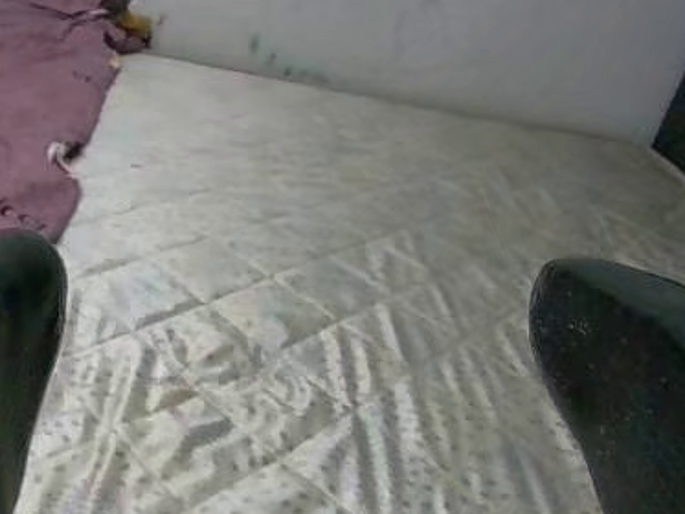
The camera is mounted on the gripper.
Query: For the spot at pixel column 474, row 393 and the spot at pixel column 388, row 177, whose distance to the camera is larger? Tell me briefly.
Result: Looks like the spot at pixel column 388, row 177.
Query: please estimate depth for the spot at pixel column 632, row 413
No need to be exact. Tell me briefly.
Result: The depth is 0.08 m.
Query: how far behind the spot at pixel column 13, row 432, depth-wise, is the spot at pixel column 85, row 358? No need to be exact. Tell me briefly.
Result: by 0.56 m
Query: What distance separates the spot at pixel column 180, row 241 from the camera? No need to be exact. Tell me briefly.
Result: Approximately 0.84 m.
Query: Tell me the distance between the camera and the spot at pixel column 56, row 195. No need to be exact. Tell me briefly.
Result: Approximately 0.83 m.
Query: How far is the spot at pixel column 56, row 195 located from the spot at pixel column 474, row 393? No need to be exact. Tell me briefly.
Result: Around 0.50 m, point to point.
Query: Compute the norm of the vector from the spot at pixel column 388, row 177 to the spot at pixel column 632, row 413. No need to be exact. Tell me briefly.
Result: I'd say 1.07 m.
